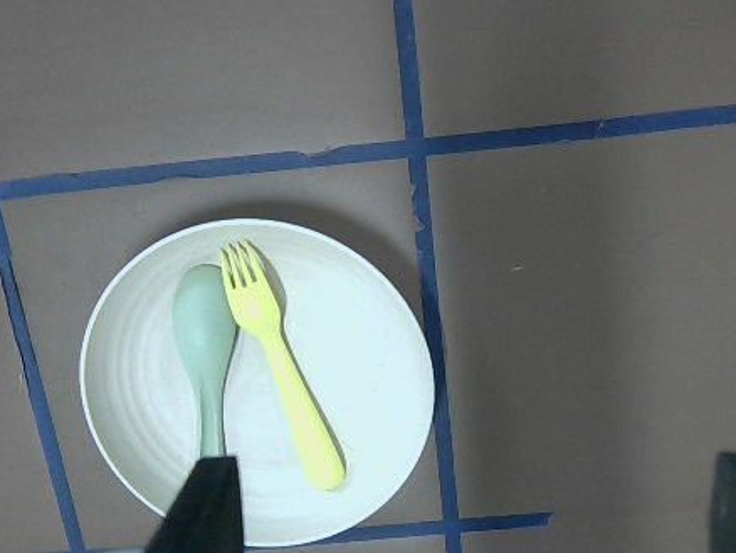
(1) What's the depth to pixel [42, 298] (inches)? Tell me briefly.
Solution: Estimated at 18.4 in.
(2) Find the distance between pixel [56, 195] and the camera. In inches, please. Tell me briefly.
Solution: Maybe 17.7 in.
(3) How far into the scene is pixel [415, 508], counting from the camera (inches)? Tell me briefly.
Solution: The depth is 19.3 in.
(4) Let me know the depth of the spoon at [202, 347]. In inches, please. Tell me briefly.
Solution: The camera is 17.5 in from the spoon at [202, 347].
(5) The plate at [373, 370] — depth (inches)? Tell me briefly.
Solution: 18.3 in.
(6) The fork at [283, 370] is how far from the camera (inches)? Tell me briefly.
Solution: Depth: 17.9 in.
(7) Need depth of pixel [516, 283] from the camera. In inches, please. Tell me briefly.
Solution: Roughly 17.5 in from the viewpoint.
